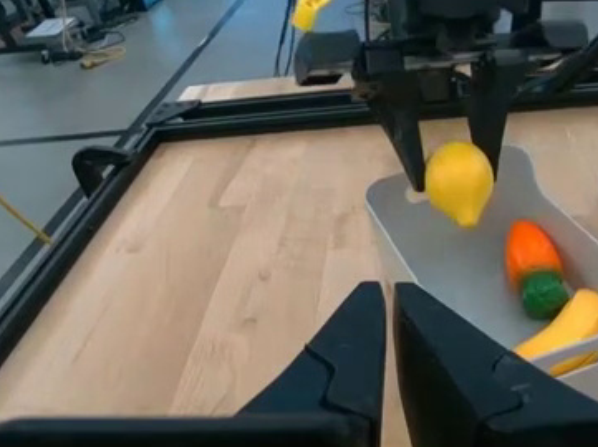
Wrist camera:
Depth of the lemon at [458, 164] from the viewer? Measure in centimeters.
The depth is 32.1 cm.
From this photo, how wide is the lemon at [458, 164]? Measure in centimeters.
Something like 4.2 cm.
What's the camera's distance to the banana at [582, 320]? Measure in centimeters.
The banana at [582, 320] sits about 34.1 cm away.
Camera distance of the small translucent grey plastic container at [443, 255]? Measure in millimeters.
452 mm or so.
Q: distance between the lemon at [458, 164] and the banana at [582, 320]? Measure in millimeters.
Around 130 mm.
